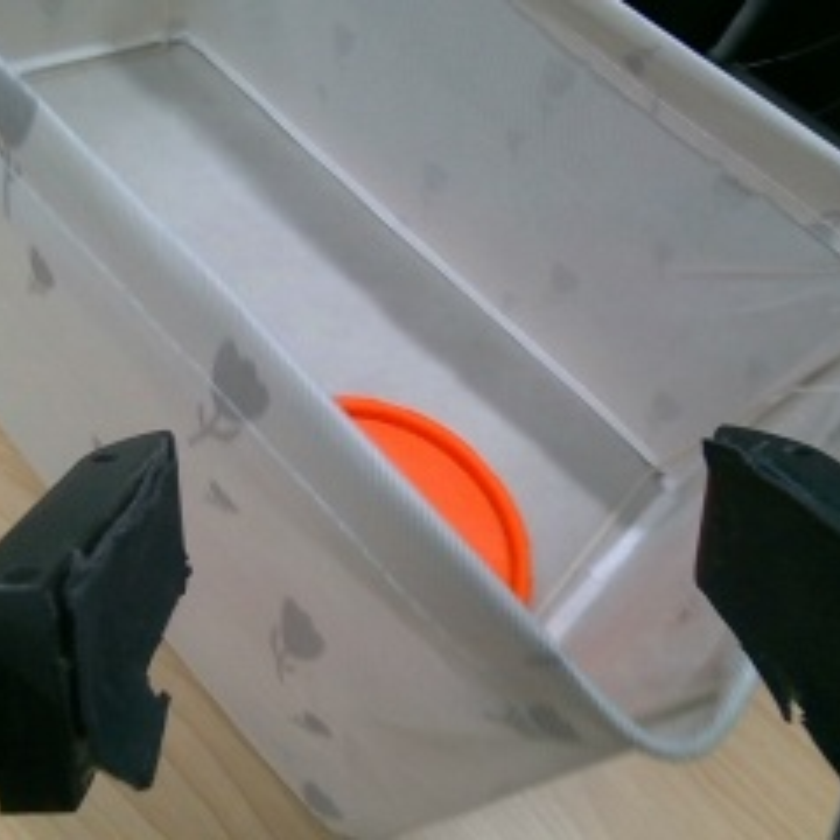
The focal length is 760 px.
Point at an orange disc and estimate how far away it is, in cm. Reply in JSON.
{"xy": [421, 446], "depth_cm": 38.9}
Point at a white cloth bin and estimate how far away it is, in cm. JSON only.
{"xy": [215, 211], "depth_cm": 46.1}
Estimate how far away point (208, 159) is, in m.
0.483
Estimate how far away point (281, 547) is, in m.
0.194
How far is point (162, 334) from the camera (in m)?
0.183
